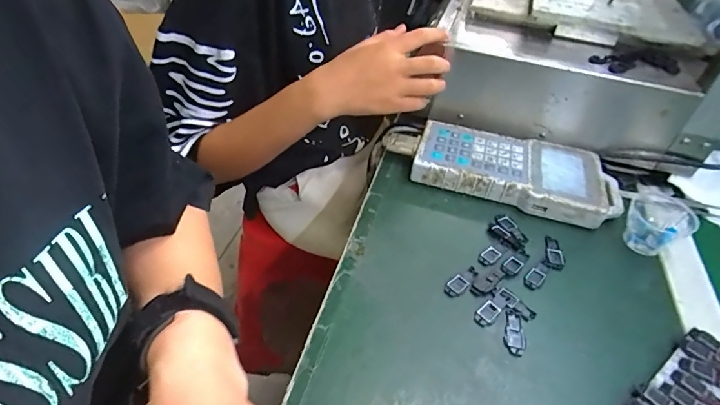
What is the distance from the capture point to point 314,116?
19.01 inches

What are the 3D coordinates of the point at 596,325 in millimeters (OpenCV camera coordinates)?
(197, 102, 354)

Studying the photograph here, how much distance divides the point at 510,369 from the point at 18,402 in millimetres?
303

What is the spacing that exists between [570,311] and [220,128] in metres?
0.448

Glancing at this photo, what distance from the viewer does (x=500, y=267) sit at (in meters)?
0.396

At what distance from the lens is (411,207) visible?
0.454 meters

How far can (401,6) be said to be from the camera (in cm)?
84.5

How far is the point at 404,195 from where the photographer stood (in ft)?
1.532

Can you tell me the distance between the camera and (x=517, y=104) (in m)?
0.507

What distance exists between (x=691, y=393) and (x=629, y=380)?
0.041m

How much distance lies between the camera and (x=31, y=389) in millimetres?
176

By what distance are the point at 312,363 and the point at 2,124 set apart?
0.784ft

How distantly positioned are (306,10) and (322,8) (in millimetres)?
22

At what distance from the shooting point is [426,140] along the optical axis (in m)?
0.491

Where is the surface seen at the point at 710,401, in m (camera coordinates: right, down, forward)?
(0.255, 0.145, 0.310)

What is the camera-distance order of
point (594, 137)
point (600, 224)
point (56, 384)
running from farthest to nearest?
point (594, 137) → point (600, 224) → point (56, 384)

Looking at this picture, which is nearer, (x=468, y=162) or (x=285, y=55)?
(x=468, y=162)

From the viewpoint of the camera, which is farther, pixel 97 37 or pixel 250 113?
pixel 250 113

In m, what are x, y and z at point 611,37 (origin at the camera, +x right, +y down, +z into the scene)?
(0.290, -0.190, 0.491)

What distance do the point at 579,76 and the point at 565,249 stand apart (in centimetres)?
19.1

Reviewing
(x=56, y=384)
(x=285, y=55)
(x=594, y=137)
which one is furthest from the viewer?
(x=285, y=55)

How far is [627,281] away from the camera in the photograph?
0.395 meters

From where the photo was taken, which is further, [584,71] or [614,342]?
[584,71]
